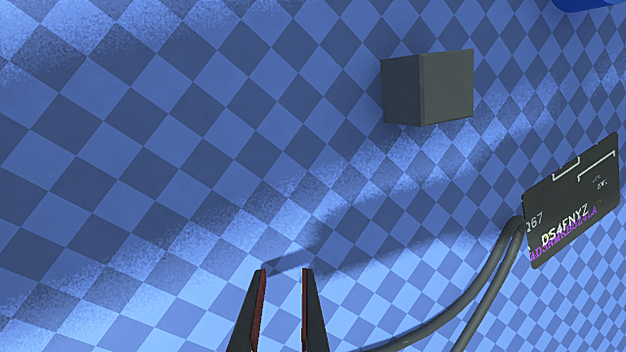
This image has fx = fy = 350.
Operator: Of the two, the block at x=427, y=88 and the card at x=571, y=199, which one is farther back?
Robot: the card
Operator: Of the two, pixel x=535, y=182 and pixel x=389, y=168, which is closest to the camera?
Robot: pixel x=389, y=168
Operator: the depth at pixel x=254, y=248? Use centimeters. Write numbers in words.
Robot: thirteen centimetres
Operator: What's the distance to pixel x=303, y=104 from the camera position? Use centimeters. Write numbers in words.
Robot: thirteen centimetres
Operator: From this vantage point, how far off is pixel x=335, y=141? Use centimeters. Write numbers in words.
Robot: fourteen centimetres
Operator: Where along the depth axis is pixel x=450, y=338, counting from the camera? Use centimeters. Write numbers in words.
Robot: nineteen centimetres
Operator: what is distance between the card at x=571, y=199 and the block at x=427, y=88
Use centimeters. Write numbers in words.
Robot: fifteen centimetres
